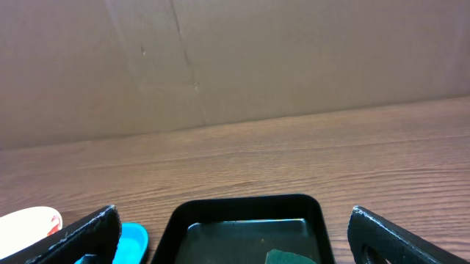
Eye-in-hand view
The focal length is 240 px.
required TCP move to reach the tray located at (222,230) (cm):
left 1.4 / down 18.5 / forward 16.4
